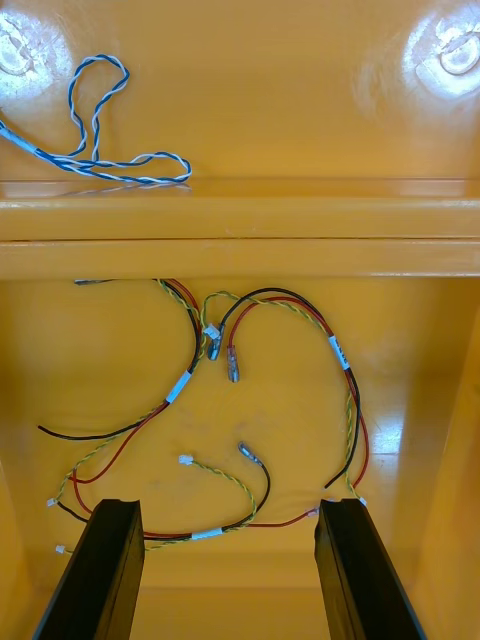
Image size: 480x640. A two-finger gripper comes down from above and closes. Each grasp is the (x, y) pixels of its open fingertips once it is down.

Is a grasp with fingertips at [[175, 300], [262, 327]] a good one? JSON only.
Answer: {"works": false, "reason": "slips"}

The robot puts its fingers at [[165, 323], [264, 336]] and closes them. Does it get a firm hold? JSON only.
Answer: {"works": true}

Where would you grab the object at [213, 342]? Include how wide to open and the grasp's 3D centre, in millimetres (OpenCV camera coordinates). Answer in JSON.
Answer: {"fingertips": [[166, 355], [258, 308]], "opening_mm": 61, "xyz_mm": [-11, 7, 227]}

